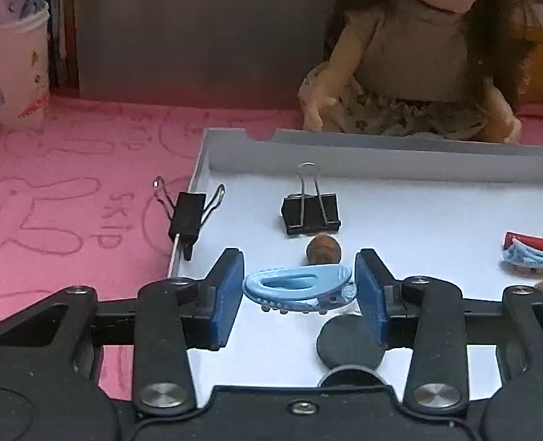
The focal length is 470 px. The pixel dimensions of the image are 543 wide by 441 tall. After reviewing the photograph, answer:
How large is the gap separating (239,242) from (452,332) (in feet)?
0.665

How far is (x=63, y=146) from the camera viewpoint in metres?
0.343

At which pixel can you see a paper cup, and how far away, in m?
[6,30], 0.296 m

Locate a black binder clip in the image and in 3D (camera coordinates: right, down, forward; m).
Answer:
(312, 213), at (0.025, -0.004, 0.284)

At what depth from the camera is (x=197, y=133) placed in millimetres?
372

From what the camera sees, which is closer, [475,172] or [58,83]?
[475,172]

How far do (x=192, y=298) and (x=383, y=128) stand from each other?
310mm

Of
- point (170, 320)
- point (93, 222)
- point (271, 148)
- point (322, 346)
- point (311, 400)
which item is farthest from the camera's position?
point (271, 148)

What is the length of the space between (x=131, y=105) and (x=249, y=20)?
13.1cm

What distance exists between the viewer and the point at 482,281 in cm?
26.2

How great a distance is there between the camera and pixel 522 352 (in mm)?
73

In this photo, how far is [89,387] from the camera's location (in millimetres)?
64

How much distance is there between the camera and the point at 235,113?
0.400 m

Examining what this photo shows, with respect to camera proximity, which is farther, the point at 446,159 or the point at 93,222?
the point at 446,159

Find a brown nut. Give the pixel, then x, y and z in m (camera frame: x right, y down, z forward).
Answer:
[322,251], at (0.028, 0.017, 0.255)

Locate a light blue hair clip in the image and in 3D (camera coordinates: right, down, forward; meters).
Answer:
(296, 286), at (0.008, 0.022, 0.156)

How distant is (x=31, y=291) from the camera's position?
0.237 m

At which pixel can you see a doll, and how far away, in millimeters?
[430,48], 333 millimeters

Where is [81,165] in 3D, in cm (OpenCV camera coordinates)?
(-14.2, -3.7, 32.7)

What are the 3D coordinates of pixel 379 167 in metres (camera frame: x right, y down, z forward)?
(0.077, -0.037, 0.327)

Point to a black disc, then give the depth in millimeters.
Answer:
[349,342], 218 millimeters

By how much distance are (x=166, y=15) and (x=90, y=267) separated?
24.6 cm

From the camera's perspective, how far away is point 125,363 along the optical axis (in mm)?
209
